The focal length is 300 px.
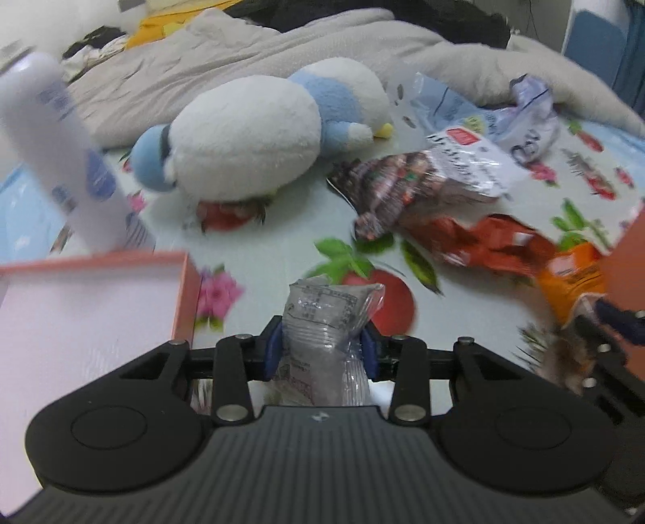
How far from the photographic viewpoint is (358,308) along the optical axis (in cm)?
12.7

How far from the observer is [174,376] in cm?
7.1

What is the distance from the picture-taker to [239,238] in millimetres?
255

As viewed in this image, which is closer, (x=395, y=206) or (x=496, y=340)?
(x=496, y=340)

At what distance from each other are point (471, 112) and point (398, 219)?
0.762 feet

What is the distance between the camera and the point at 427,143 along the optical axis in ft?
0.89

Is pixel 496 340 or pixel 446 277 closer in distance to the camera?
pixel 496 340

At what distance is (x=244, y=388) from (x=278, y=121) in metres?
0.19

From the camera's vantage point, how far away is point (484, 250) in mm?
196

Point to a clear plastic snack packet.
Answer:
[326, 322]

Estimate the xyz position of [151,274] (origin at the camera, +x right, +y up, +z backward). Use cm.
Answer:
(-13.9, -1.7, -21.8)

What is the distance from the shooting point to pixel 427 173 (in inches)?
9.13

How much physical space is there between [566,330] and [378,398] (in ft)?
0.54

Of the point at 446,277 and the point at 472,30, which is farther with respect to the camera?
the point at 472,30

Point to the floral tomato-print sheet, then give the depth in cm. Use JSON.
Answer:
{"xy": [281, 242], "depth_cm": 25.1}

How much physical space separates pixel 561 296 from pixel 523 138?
203mm

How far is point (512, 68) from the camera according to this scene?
375mm

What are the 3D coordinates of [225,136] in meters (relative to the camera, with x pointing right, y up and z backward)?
(-0.070, 0.084, -0.198)

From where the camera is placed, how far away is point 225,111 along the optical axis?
20.0 centimetres
